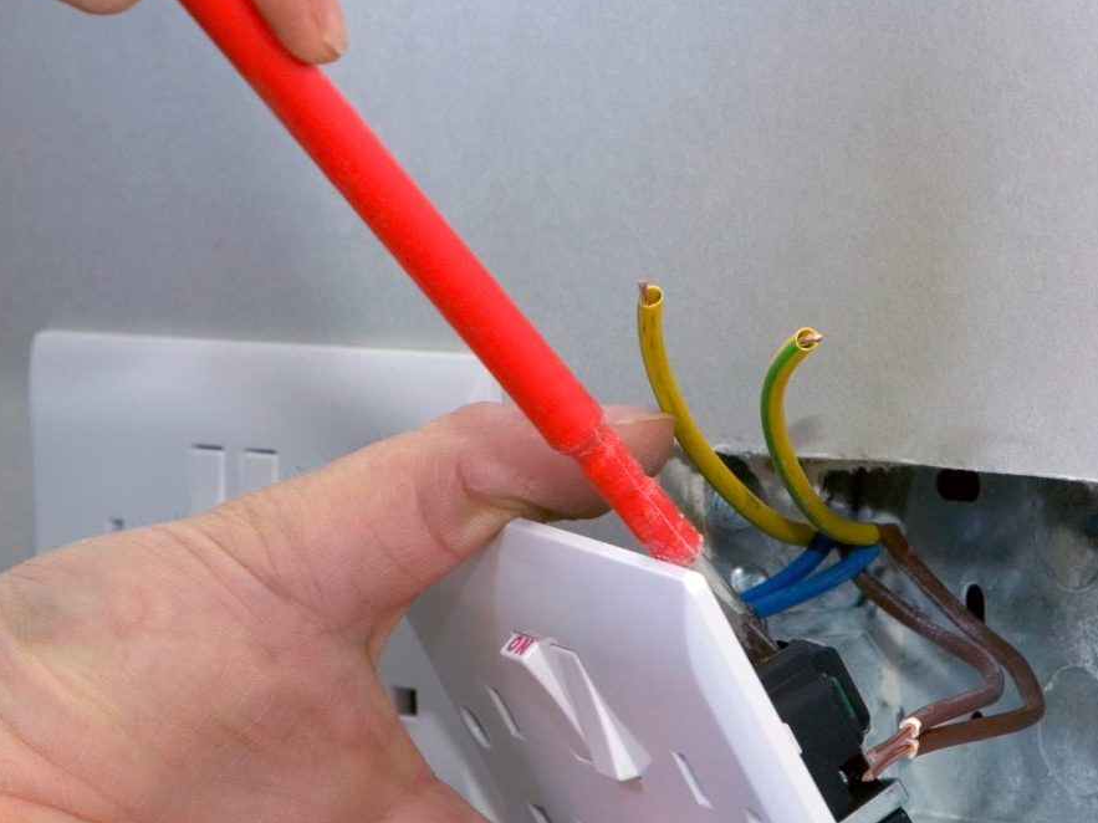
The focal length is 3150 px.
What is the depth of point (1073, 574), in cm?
53.6
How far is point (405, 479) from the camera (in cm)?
52.3
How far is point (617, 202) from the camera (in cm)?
55.6
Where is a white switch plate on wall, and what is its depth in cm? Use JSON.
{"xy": [230, 449], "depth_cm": 60.3}
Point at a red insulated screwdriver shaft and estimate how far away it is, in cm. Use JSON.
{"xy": [402, 218], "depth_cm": 47.4}
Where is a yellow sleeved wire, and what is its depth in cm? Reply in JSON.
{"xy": [698, 436], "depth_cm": 52.3}
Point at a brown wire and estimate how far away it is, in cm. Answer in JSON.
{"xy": [958, 645], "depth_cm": 53.8}
